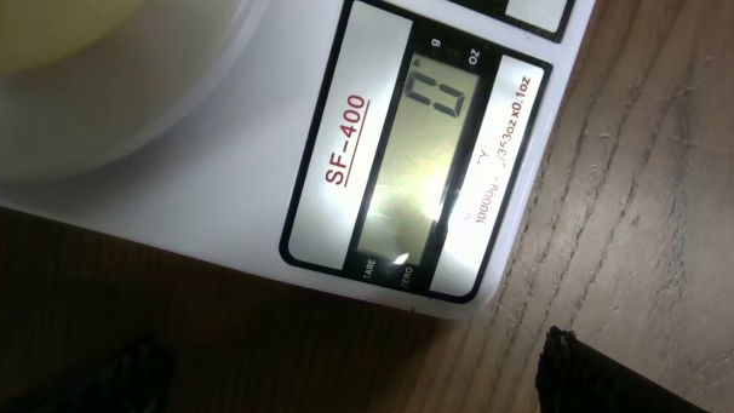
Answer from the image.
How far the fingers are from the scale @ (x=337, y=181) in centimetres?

Close to 4 centimeters.

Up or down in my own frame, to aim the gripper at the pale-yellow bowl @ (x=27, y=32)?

The gripper should go up.

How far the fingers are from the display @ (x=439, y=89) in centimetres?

Close to 7 centimeters.

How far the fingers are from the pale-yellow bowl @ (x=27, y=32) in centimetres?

Close to 10 centimeters.

